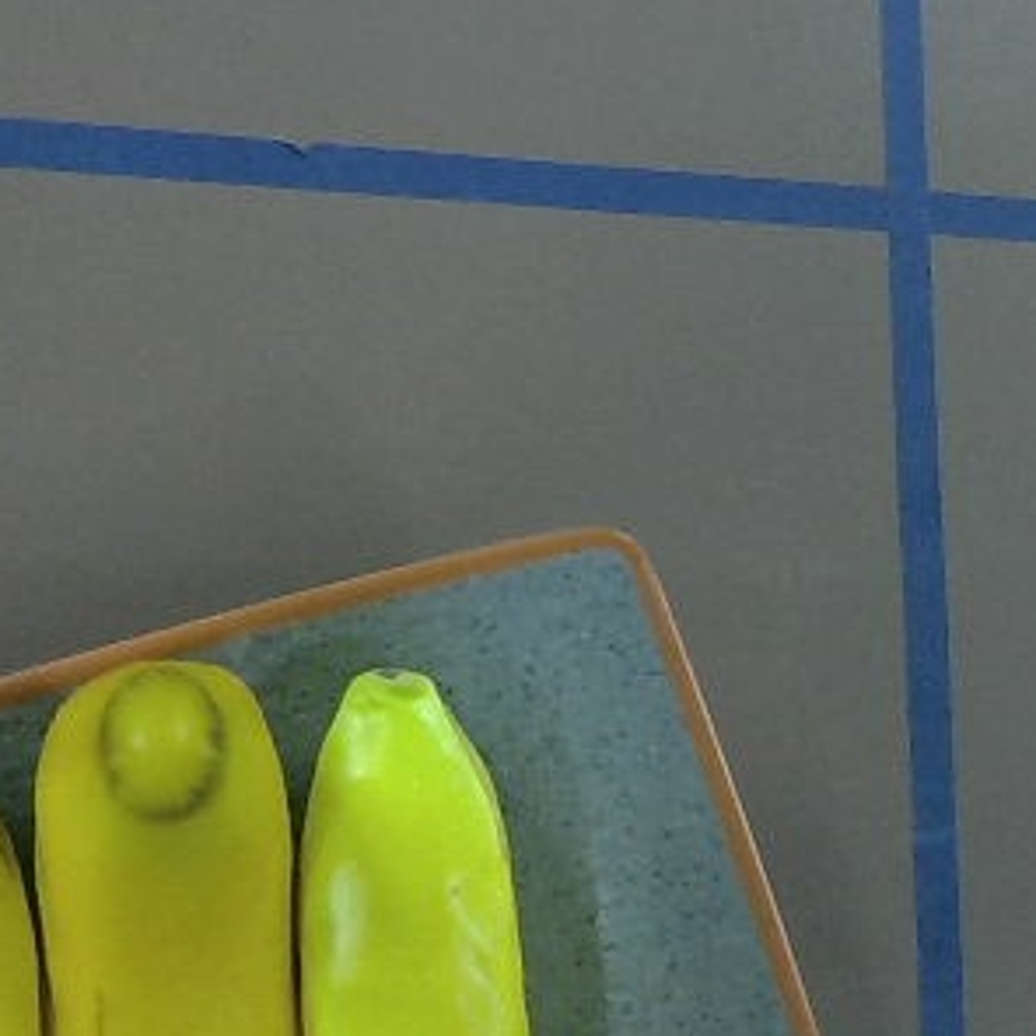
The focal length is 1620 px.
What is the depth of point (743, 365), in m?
0.350
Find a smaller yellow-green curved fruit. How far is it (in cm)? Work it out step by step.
Position in the image: (414, 1013)
Opposite edges: (304, 1014), (524, 995)
Span in the image = √((524 − 304)² + (1014 − 995)²) = 221 px
True span ≈ 3.3 cm
Distance from the camera = focal length × true span / span in the image = 1620 × 3.3 / 221 = 24.2 cm
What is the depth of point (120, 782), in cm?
23.3
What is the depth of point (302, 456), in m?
0.324
